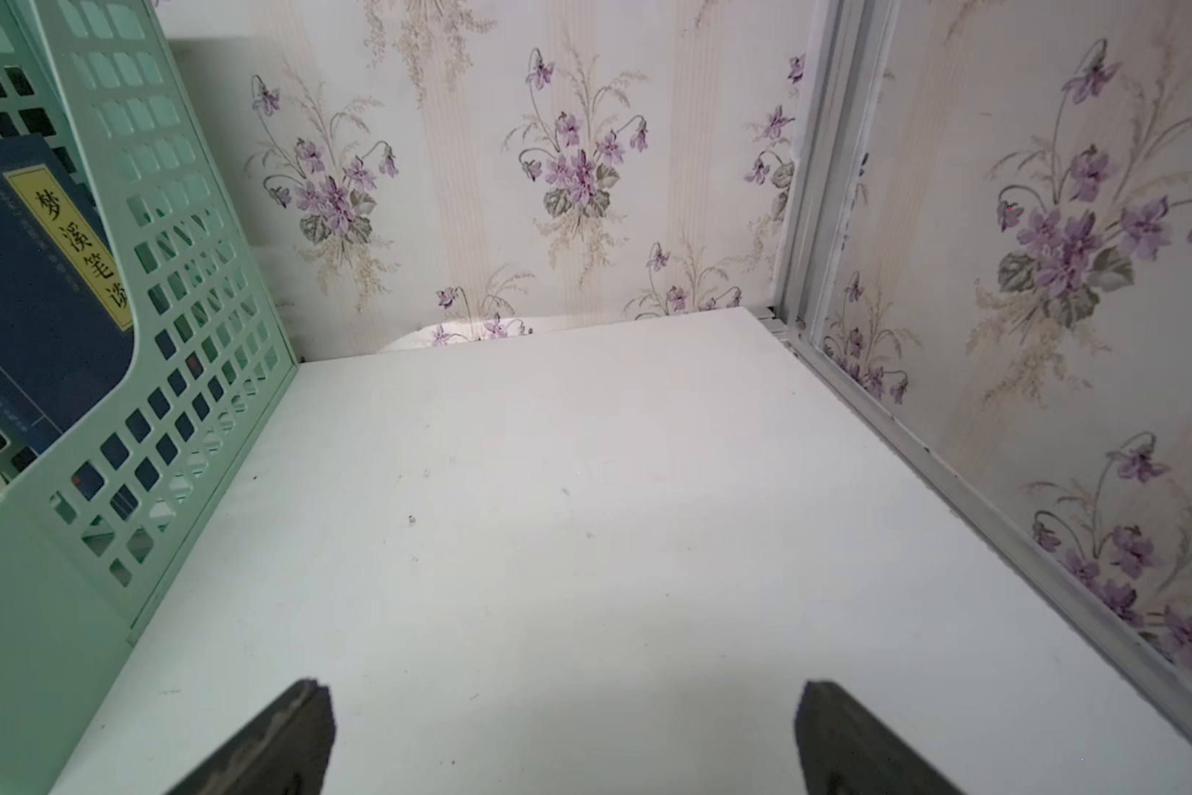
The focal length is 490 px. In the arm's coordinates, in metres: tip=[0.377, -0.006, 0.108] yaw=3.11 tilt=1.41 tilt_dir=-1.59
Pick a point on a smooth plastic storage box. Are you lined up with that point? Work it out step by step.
Smooth plastic storage box: pixel (9, 589)
Where the gripper would land if lowered vertically: below the image
Error right in the image ≈ -0.206 m
Error up in the image ≈ 0.067 m
Image right, in the arm's axes = (cos(yaw), sin(yaw)) = (cos(3.11), sin(3.11)) = (-1.000, 0.032)
Image up, in the arm's axes = (-sin(yaw), cos(yaw)) = (-0.032, -1.000)
Move = error right · image right + error up · image up = -0.206 · (-1.000, 0.032) + 0.067 · (-0.032, -1.000) = (0.204, -0.074) m
Goal = tip + move = (0.377, -0.006) + (0.204, -0.074) = (0.581, -0.080) m
Length of the move = √(0.204² + (-0.074)²) = 0.217 m
Lined up (within 0.02 m)? 0.217 ≥ 0.02, so no
